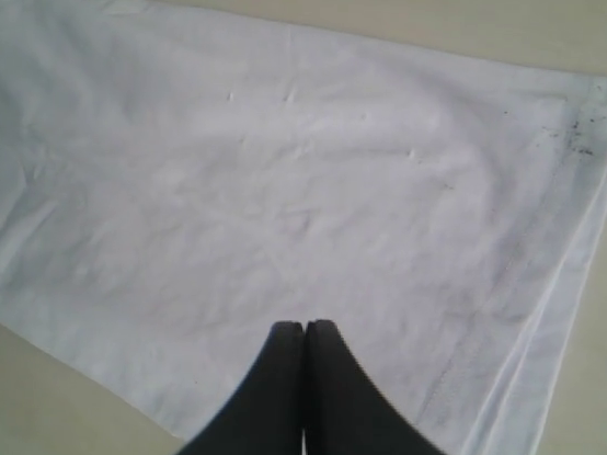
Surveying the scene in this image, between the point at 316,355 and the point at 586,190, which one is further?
the point at 586,190

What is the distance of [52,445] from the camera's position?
31.2 centimetres

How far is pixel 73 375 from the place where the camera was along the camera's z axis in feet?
1.043

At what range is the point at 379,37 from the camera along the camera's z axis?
1.029ft

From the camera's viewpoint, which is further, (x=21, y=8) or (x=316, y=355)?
(x=21, y=8)

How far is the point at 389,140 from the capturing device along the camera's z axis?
295 millimetres

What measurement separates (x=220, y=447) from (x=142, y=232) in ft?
0.887

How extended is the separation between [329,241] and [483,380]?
0.331 ft

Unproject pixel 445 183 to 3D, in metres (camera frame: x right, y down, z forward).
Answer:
(0.074, -0.023, 0.281)

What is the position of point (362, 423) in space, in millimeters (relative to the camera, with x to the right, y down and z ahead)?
(8, 28, 78)

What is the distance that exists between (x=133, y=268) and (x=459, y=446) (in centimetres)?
20.1

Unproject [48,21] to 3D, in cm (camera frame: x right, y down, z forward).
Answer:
(-18.5, -15.0, 39.1)

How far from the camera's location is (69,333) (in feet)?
1.064

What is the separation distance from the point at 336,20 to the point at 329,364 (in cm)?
27.4

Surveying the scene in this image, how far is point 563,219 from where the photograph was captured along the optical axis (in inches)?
10.24

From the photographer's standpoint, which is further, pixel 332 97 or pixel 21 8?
pixel 21 8

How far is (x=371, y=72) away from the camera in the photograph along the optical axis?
0.307m

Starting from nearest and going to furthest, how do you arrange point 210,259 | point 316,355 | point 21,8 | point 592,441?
point 316,355
point 592,441
point 210,259
point 21,8

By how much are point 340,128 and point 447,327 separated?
0.401 ft

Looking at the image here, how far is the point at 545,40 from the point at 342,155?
12.1 centimetres

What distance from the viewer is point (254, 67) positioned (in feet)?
1.088

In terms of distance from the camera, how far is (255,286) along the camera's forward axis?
29.8cm

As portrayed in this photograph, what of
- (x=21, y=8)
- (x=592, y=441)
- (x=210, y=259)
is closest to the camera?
(x=592, y=441)
